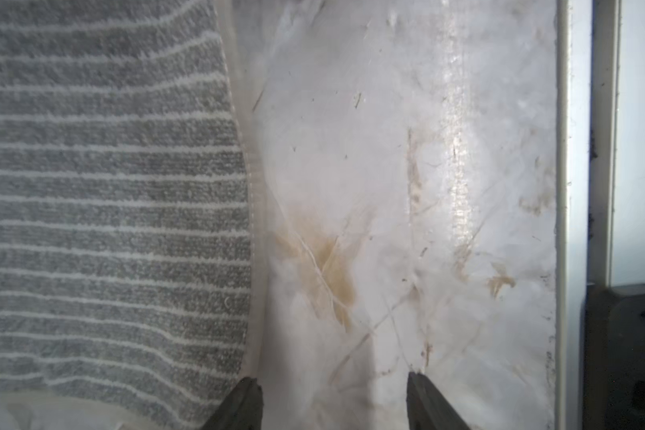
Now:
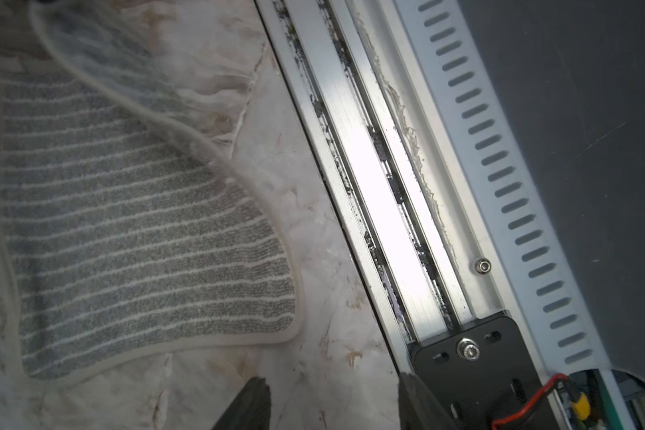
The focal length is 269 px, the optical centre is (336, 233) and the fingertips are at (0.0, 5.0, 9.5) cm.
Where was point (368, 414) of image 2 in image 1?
[493, 363]
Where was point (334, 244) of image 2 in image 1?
[535, 94]
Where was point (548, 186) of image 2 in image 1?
out of view
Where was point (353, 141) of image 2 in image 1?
out of view
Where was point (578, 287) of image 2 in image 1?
out of view
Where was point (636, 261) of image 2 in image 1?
out of view
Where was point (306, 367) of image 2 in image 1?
[424, 280]
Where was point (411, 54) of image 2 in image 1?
out of view
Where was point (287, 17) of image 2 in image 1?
out of view
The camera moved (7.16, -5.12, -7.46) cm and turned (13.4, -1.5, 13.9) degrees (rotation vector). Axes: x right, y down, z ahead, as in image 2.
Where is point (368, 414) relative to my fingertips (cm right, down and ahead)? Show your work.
Same point in image 1: (493, 363)
Lens distortion: small
Without the rotation = (493, 363) rotated by (-13.4, 1.5, -13.9) degrees = (565, 402)
Shift in x = 565 − 368 = 197 px
Pixels from centre = 565 − 336 = 229 px
Depth = (focal length × move right − pixels from centre × move ahead) / shift = (269 × 7.16 − 229 × (-7.46)) / 197 = (1926.04 − (-1708.34)) / 197 = 3634.38 / 197 = 18.4 cm
Right of the camera ≈ 2.2 cm
Down from the camera ≈ 11.5 cm
From the fingertips = (right, down, depth) − fingertips = (2.2, 11.5, 18.4) − (0.0, 5.0, 9.5) = (2.2, 6.5, 8.9) cm
Between the fingers? no
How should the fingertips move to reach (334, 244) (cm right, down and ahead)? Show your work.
Same point in image 1: (535, 94)
Lens distortion: small
Without the rotation = (535, 94) rotated by (-13.4, 1.5, -13.9) degrees = (496, 125)
Shift in x = 496 − 334 = 162 px
Pixels from centre = 496 − 336 = 160 px
Depth = (focal length × move right − pixels from centre × move ahead) / shift = (269 × 7.16 − 160 × (-7.46)) / 162 = (1926.04 − (-1193.6)) / 162 = 3119.64 / 162 = 19.3 cm
Right of the camera = (x − centre x) × depth / focal length = (334 − 336) × 19.3 / 269 = -0.1 cm
Down from the camera = (y − centre y) × depth / focal length = (244 − 233) × 19.3 / 269 = 0.8 cm
From the fingertips = (right, down, depth) − fingertips = (-0.1, 0.8, 19.3) − (0.0, 5.0, 9.5) = (-0.1, -4.2, 9.8) cm
Between the fingers? no
